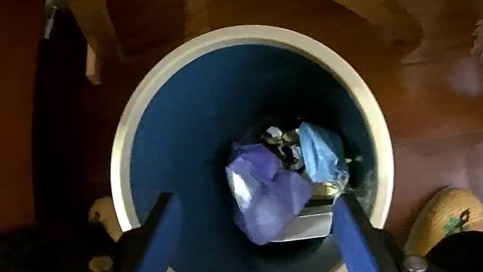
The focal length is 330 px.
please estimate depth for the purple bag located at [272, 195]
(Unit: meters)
Close to 0.362m.
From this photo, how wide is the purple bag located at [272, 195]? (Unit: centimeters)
Something like 9.4cm.
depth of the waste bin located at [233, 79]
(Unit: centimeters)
Somewhere near 33.7cm.
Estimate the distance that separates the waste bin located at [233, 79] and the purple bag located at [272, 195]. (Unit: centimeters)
My estimate is 13.5cm.
